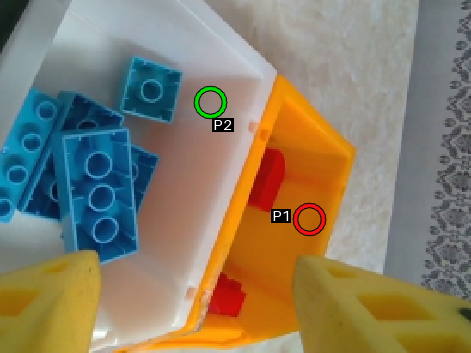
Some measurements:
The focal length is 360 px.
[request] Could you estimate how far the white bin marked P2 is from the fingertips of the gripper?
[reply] 11.4 cm
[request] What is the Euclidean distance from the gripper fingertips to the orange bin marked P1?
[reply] 18.8 cm
